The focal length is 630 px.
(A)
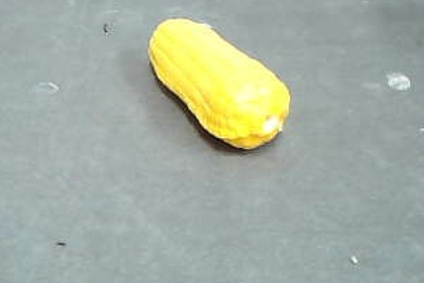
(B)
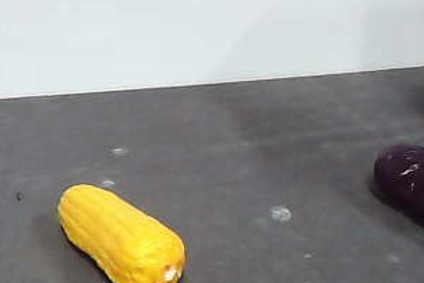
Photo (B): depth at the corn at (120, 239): 38.2 cm.
